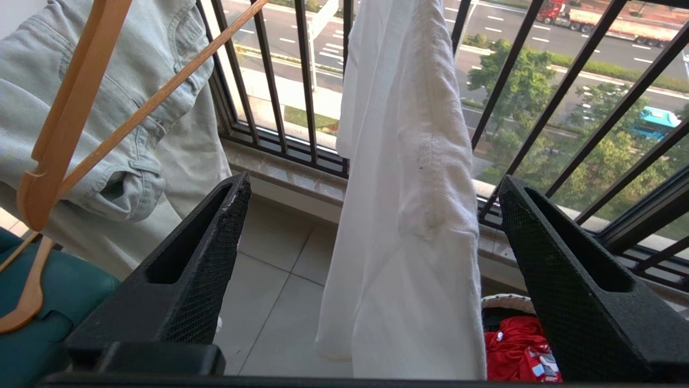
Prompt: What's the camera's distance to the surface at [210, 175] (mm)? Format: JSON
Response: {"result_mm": 678}

